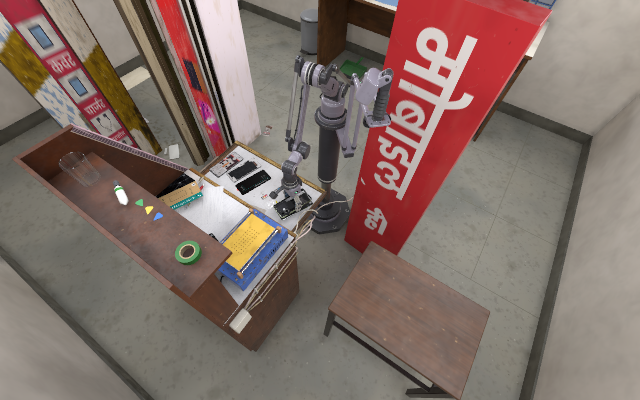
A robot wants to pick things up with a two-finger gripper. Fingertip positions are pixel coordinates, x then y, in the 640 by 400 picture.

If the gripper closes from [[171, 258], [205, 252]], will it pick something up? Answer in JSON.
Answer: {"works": true}

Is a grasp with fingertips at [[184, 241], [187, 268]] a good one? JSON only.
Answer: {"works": true}

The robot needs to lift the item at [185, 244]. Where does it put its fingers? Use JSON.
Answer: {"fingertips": [[175, 264], [202, 243]]}

